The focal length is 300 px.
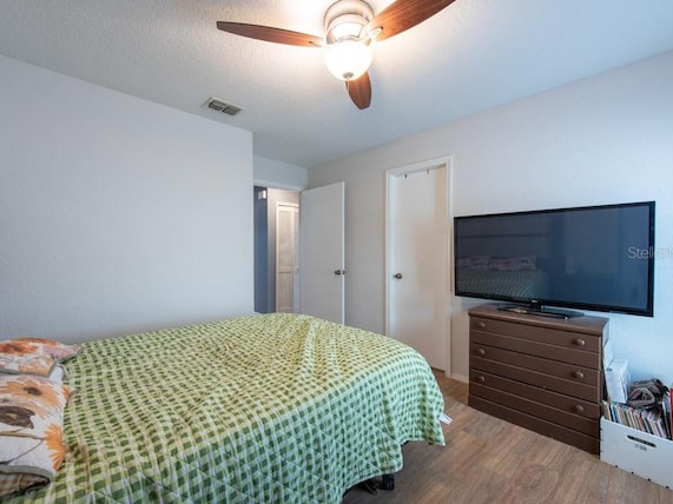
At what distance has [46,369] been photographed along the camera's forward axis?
108 centimetres

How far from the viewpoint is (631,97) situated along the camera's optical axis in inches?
77.2

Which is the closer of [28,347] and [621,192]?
[28,347]

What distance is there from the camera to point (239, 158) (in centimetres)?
278

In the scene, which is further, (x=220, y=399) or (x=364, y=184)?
(x=364, y=184)

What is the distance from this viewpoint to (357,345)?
1.58 metres

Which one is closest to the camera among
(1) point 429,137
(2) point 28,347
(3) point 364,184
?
(2) point 28,347

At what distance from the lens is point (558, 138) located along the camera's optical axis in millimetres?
2214

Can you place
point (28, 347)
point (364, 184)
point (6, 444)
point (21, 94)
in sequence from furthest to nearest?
point (364, 184) > point (21, 94) > point (28, 347) > point (6, 444)

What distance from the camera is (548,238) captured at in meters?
2.07

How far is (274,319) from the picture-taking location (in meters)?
2.15

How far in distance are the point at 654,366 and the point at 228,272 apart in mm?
3072

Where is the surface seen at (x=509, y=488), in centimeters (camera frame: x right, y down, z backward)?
(85, 116, -151)

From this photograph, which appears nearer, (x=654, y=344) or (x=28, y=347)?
(x=28, y=347)

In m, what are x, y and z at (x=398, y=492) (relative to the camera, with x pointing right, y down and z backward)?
(0.29, 1.17, -1.46)

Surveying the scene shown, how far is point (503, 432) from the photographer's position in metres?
1.98

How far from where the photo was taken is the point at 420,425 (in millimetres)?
1497

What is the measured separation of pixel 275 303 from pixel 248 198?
2458mm

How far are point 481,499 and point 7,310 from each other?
2.81 metres

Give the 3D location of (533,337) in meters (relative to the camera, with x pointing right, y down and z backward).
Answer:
(1.26, 0.55, -2.00)

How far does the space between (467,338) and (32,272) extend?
10.7 ft

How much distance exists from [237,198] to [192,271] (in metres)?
0.79

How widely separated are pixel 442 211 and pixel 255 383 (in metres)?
2.37
